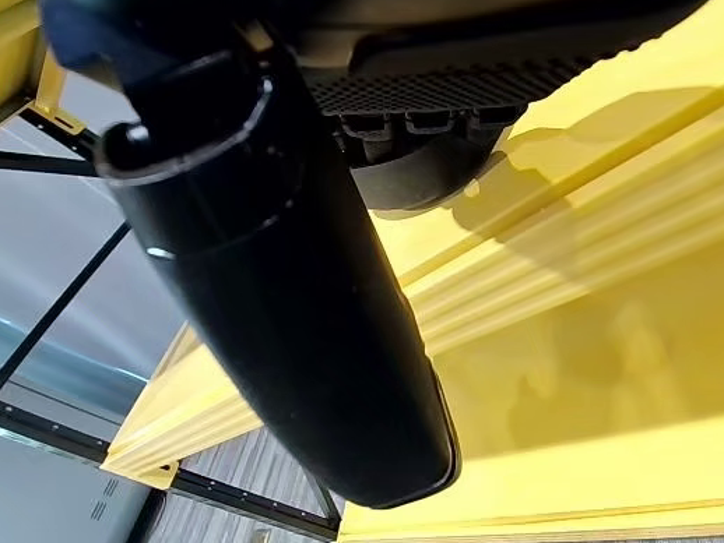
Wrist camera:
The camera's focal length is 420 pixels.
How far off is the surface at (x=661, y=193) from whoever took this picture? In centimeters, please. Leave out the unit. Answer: 11.5
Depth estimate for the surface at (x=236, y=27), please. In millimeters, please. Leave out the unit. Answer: 50
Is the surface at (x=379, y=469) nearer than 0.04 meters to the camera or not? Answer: No.
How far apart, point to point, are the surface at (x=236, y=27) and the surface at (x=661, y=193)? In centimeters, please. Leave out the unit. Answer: 12.0
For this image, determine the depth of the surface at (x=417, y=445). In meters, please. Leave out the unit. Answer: 0.081
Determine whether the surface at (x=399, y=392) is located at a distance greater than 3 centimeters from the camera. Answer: Yes.
